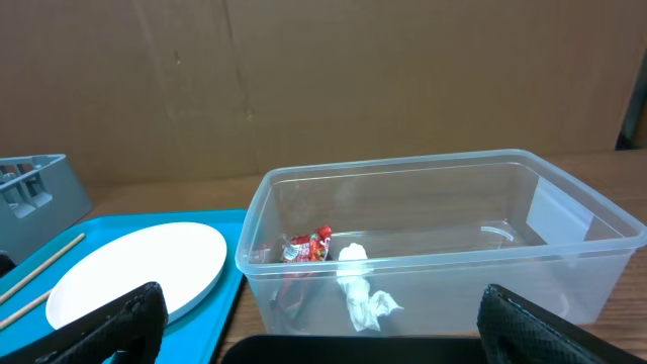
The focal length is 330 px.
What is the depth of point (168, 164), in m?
0.65
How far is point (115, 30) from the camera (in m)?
0.54
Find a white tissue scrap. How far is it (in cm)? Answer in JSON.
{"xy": [367, 307], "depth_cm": 28.0}
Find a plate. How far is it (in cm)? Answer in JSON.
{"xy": [172, 254], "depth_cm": 42.4}
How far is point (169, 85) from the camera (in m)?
0.58
